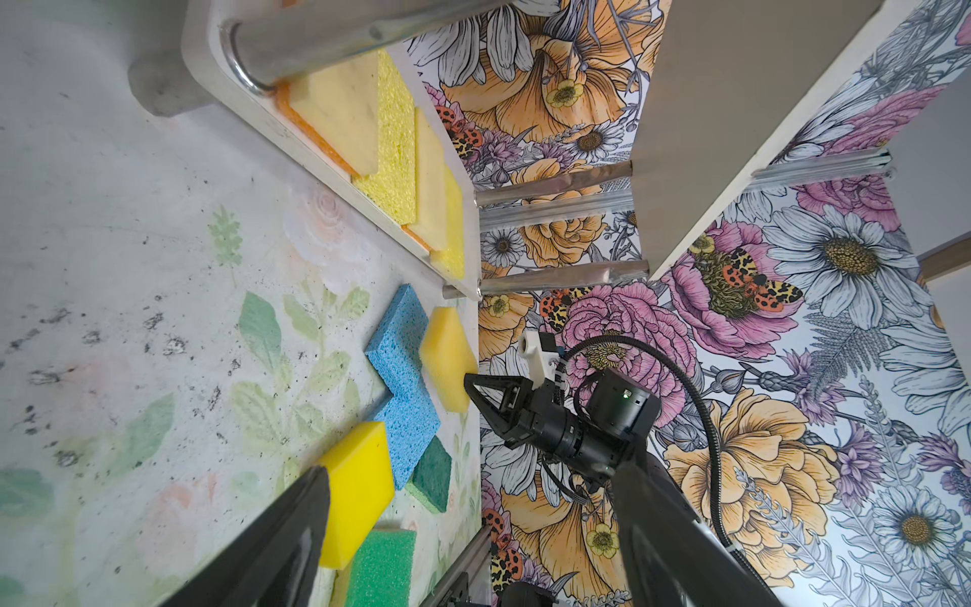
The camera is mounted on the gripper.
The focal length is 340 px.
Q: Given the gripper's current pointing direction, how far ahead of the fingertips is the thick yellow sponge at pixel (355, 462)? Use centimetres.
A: Close to 12.7cm.
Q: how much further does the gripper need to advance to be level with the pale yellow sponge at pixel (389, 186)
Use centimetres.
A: Around 20.6cm to go.
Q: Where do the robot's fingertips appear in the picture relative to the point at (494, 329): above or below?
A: In the picture, the robot's fingertips are below the point at (494, 329).
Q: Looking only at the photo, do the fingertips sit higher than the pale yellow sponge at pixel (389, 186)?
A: No.
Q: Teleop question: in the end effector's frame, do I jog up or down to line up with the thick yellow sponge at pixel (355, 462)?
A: Go down.
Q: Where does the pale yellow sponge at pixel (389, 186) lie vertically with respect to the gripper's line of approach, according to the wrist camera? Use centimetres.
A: I'd say 3.9cm up.
